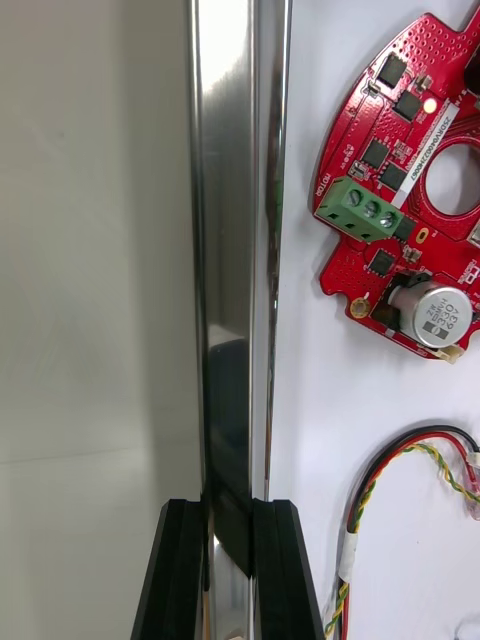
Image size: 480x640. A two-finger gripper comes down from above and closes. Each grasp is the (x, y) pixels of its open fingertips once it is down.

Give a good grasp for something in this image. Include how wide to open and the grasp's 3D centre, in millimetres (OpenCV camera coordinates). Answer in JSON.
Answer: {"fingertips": [[322, 263], [391, 161]], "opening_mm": 36, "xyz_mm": [38, -33, 121]}

